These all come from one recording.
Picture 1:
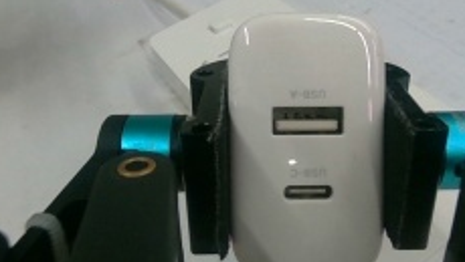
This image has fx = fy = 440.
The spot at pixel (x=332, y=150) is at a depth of 0.093 metres.
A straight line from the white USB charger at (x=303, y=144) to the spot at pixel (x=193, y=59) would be 0.177 metres long.
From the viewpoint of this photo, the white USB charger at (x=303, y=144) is 0.094 metres away.
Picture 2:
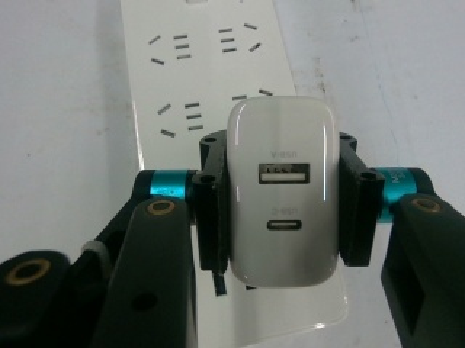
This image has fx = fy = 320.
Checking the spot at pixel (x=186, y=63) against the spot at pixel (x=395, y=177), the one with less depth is the spot at pixel (x=395, y=177).
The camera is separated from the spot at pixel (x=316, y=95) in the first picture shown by 0.093 metres.
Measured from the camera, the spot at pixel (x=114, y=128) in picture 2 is 0.194 metres away.
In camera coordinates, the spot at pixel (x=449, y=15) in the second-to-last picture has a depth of 0.282 metres.
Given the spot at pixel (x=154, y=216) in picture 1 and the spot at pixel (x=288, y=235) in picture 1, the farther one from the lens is the spot at pixel (x=288, y=235) in picture 1.
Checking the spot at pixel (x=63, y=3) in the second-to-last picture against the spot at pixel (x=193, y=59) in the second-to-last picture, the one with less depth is the spot at pixel (x=193, y=59) in the second-to-last picture.
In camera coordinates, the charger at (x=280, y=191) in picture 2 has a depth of 0.095 metres.
